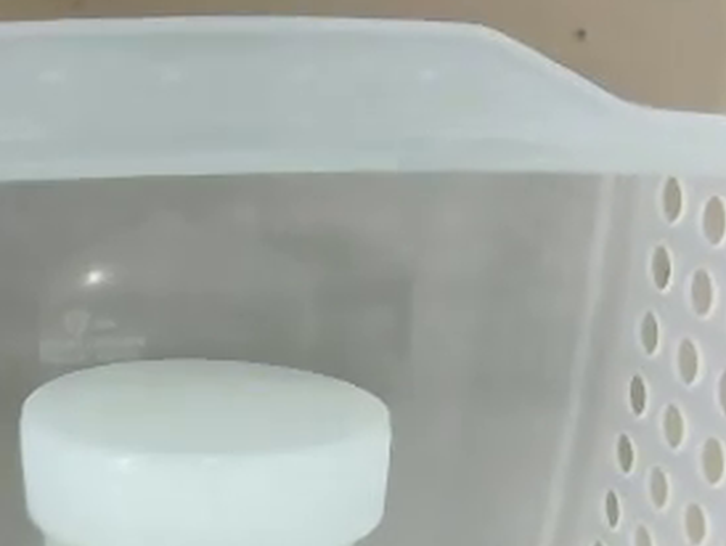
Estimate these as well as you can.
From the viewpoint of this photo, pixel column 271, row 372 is 0.16 metres away.
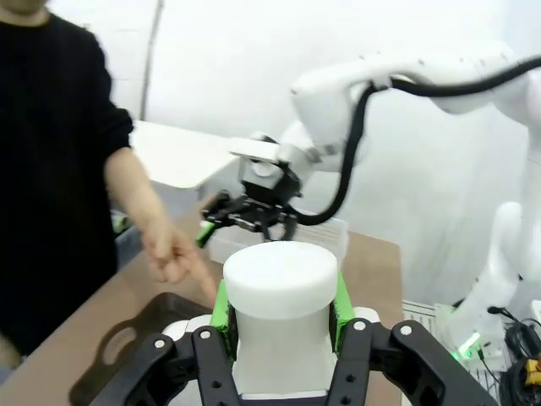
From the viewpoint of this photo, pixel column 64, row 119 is 0.40 metres away.
